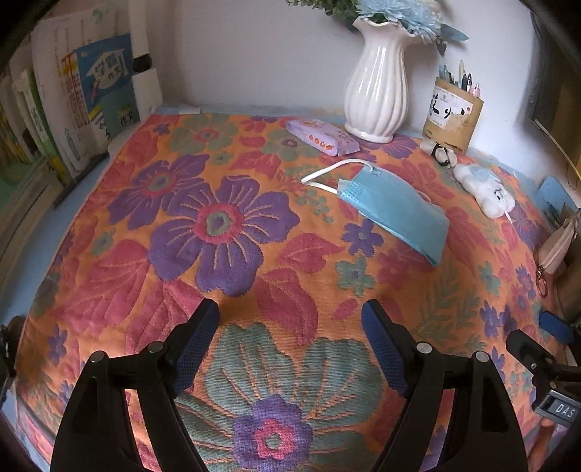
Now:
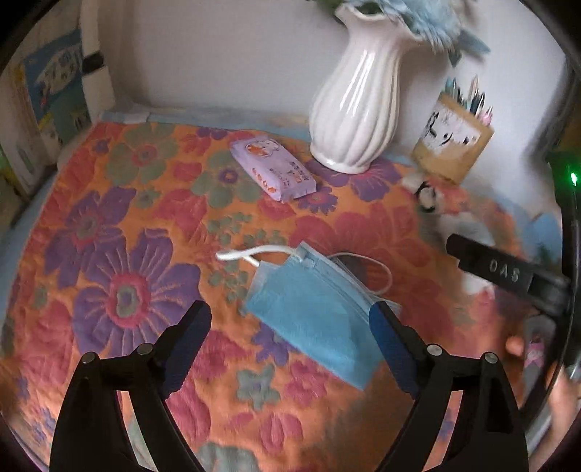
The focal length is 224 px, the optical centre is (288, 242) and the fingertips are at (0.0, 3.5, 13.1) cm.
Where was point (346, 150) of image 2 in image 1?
[374, 124]
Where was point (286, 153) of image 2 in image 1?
[332, 126]
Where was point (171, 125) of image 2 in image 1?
[226, 114]
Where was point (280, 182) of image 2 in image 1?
[335, 141]
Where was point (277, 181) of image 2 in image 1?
[333, 140]
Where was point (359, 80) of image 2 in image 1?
[377, 71]
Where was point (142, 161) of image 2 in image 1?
[206, 139]
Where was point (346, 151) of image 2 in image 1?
[375, 125]
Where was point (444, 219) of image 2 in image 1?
[459, 168]
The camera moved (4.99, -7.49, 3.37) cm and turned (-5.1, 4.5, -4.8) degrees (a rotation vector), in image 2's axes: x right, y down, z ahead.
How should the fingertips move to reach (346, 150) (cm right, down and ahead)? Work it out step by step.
In image 1: (374, 124)
Lens distortion: too large to triangulate
Depth ≈ 19.9 cm
Right of the camera ≈ 5.7 cm
Down from the camera ≈ -9.0 cm
Offset = (right, down, depth) − fingertips = (5.7, -9.0, 19.9) − (0.0, 3.5, 13.1) = (5.7, -12.5, 6.8) cm
Would the fingertips close on that exact spot? no
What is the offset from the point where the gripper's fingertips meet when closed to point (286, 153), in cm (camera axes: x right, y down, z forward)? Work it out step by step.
In image 1: (332, 126)
Lens distortion: too large to triangulate
Depth ≈ 20.1 cm
Right of the camera ≈ -0.2 cm
Down from the camera ≈ -8.4 cm
Offset = (right, down, depth) − fingertips = (-0.2, -8.4, 20.1) − (0.0, 3.5, 13.1) = (-0.2, -11.9, 7.0) cm
Would the fingertips close on that exact spot? no
